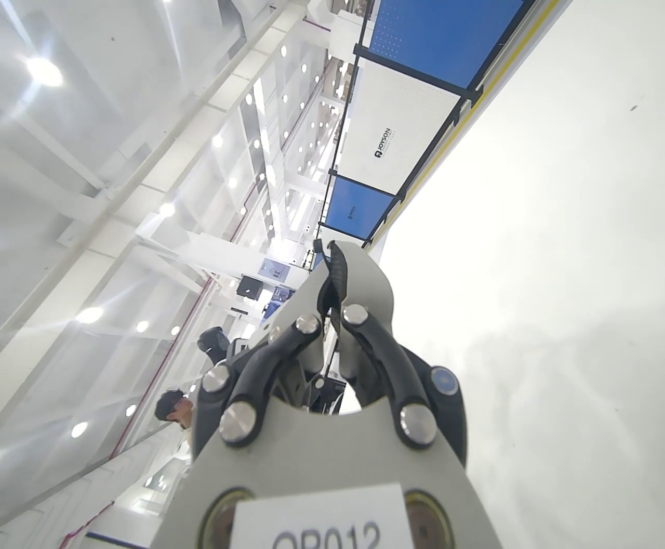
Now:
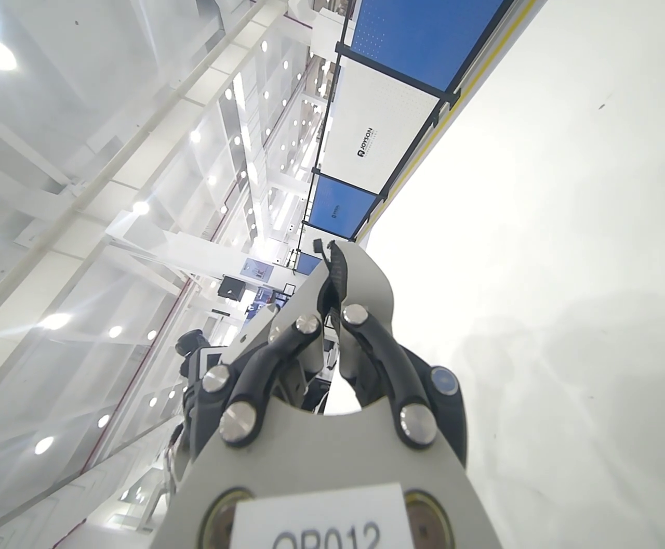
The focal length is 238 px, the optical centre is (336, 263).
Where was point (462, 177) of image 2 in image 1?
[483, 179]
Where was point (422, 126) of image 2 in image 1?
[441, 125]
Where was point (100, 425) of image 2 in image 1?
[127, 414]
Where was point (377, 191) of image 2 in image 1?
[394, 192]
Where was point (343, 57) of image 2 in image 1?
[361, 58]
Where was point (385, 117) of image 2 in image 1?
[403, 116]
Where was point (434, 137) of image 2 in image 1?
[454, 136]
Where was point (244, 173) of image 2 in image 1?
[263, 176]
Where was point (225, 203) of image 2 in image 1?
[244, 204]
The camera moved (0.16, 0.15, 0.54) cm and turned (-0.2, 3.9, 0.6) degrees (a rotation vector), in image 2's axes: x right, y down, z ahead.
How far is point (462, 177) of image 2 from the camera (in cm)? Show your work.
In image 1: (483, 179)
Lens distortion: small
With the camera's turn undone = (483, 179) rotated by (0.2, -3.9, -0.6) degrees = (461, 180)
Disparity in y = 180 - 177 = 3 px, too small to triangulate
Depth: about 31.3 cm
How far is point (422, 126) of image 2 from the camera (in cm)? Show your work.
In image 1: (441, 125)
Lens distortion: small
With the camera's turn undone = (441, 125) rotated by (0.2, -3.9, -0.6) degrees = (421, 127)
Disparity in x = 421 - 422 = -1 px, too small to triangulate
Depth: about 225.3 cm
